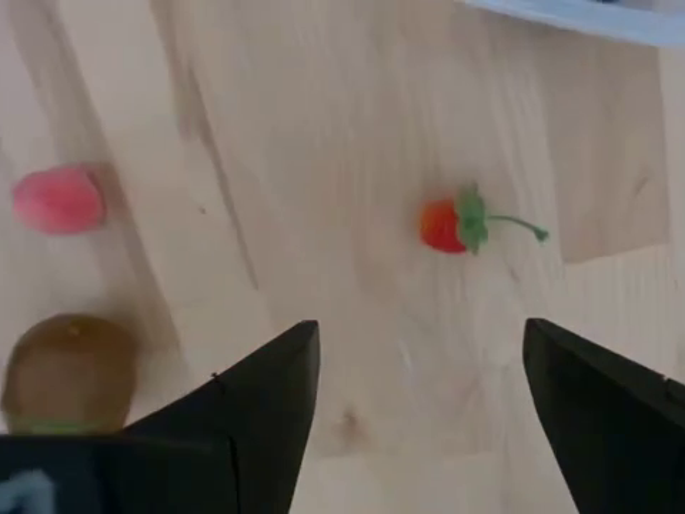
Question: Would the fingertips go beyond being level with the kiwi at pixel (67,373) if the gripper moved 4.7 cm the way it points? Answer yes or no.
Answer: no

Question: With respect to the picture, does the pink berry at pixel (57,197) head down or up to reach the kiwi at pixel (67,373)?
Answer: down

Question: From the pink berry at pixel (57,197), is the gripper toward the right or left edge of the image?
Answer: right

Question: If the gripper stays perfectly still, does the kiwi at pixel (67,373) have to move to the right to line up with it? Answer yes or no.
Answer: yes

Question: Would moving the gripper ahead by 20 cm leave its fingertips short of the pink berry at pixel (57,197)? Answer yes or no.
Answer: no

